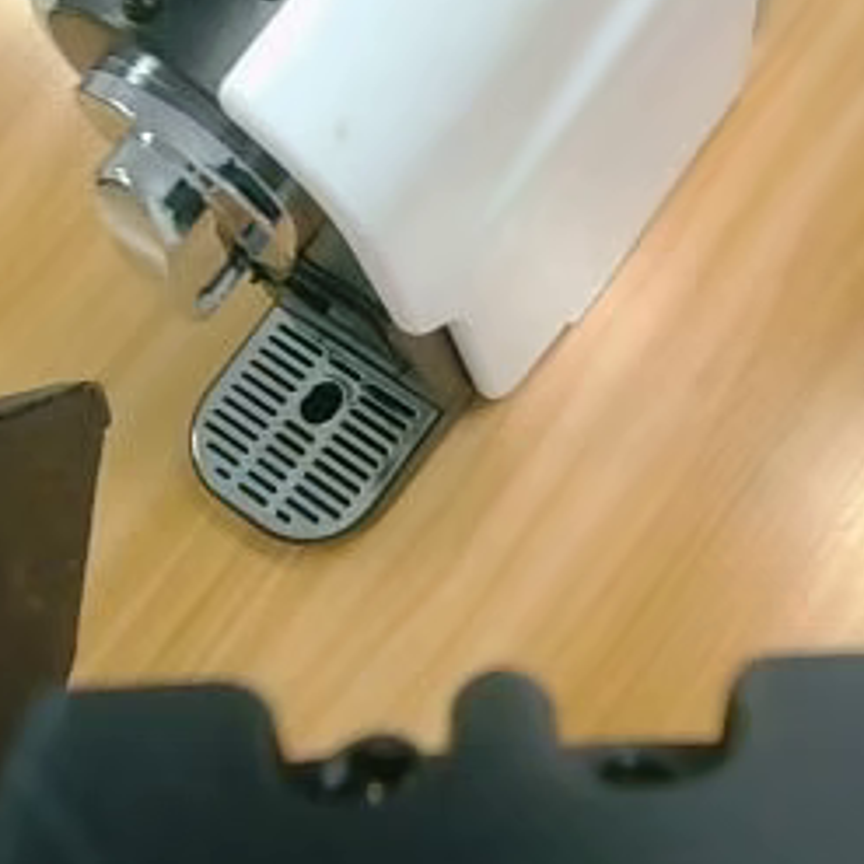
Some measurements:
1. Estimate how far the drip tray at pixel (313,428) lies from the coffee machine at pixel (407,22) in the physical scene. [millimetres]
~196 mm
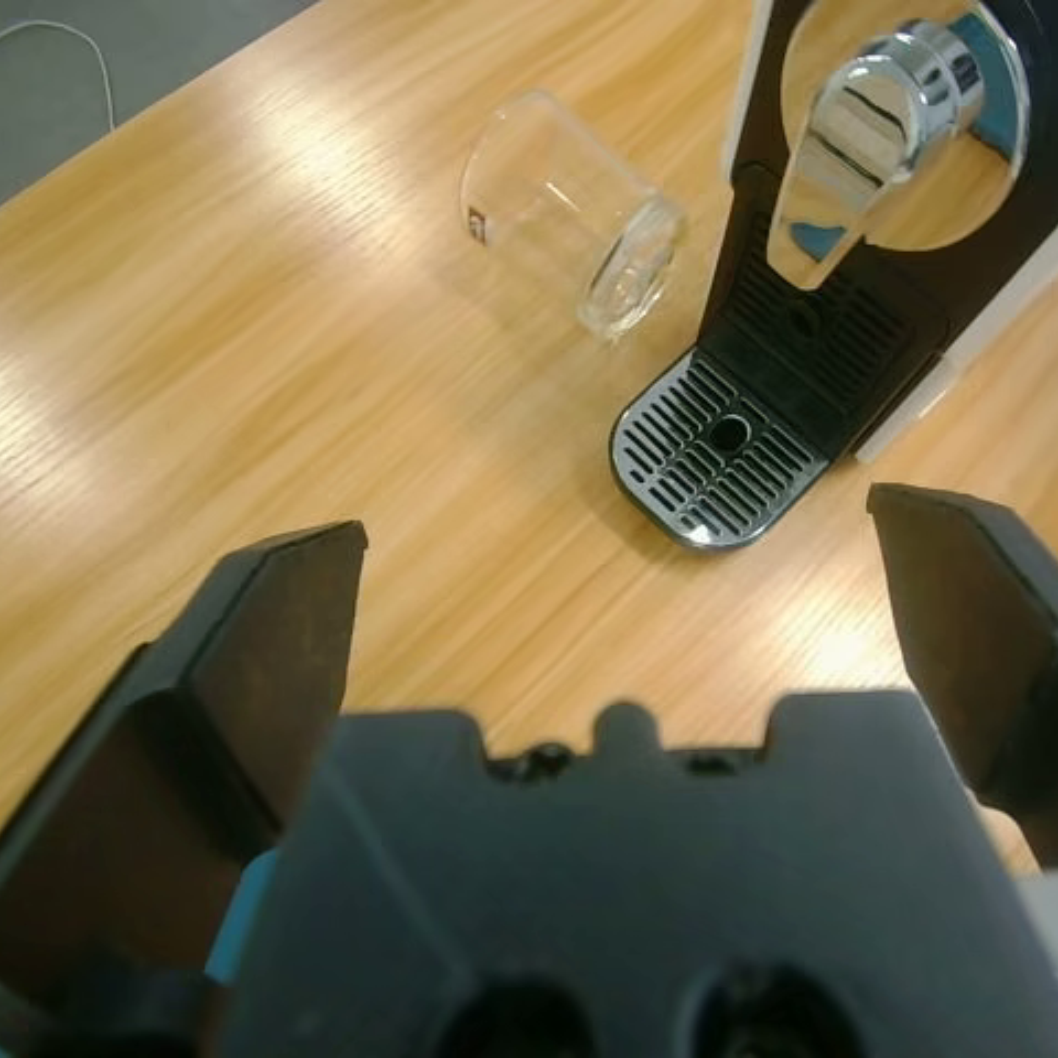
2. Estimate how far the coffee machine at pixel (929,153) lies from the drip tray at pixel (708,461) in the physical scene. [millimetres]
~153 mm
